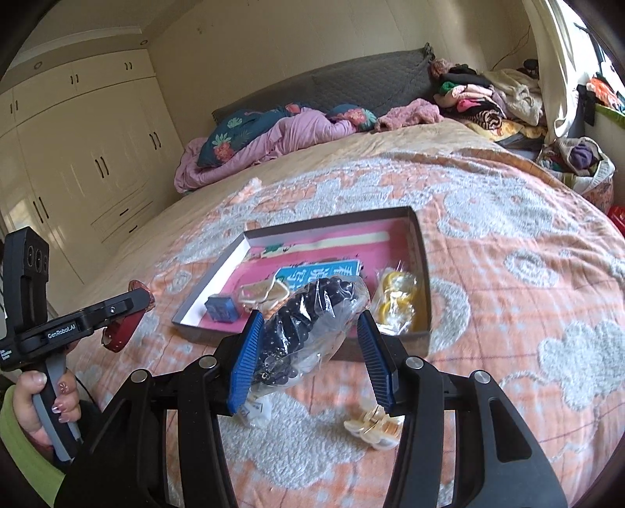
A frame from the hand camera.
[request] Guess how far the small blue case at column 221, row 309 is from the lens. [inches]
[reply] around 11.3 in
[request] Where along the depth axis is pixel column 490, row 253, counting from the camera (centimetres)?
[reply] around 23.9 cm
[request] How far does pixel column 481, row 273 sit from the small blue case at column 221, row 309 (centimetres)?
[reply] around 31.8 cm
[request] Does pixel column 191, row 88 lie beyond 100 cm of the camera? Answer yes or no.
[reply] yes
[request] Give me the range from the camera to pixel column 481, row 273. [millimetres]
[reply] around 221 mm
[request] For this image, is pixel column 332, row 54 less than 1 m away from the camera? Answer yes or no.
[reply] no
